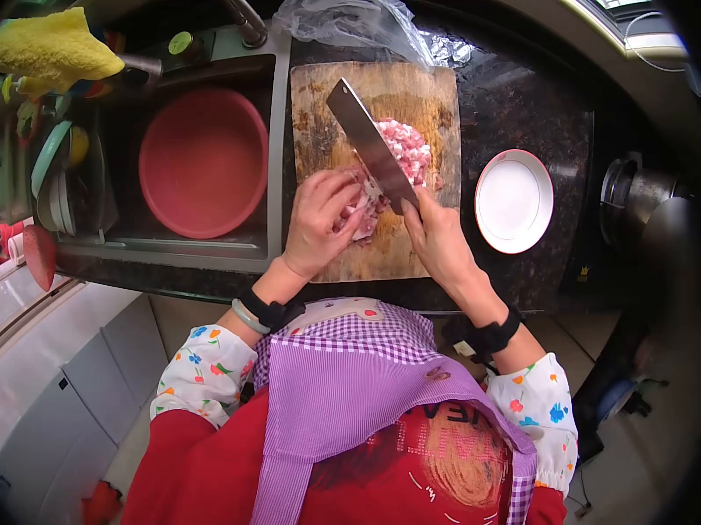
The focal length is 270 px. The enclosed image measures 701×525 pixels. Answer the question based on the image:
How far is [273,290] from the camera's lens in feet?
1.072

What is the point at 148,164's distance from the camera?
1.435ft

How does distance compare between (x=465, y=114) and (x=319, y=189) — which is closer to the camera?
(x=319, y=189)

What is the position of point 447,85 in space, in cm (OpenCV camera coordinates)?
(15.2, -26.7, 32.3)

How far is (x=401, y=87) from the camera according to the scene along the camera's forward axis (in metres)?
0.325

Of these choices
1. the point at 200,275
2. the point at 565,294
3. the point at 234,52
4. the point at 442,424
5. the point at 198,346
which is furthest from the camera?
the point at 565,294

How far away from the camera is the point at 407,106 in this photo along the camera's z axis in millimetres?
337

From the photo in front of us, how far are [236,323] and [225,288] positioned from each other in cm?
16.9

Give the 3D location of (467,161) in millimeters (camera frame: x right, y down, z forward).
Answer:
(193, -164, 387)

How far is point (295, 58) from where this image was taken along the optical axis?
31.7 centimetres

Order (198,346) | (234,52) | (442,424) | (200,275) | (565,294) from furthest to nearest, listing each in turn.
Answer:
1. (565,294)
2. (200,275)
3. (234,52)
4. (198,346)
5. (442,424)

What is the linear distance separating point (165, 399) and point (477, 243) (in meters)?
0.513

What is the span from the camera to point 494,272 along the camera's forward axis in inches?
18.17

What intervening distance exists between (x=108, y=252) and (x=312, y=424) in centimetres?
60.8

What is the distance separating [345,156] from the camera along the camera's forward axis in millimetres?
365

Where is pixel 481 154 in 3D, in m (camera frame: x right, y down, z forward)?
(0.220, -0.178, 0.383)

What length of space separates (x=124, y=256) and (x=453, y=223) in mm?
617

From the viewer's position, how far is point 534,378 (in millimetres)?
231

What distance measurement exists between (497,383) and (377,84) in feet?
1.406

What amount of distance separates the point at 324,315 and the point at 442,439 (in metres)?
0.249

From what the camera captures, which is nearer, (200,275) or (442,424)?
(442,424)

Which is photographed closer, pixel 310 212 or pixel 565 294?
pixel 310 212

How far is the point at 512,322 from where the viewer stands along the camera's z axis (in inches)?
10.13
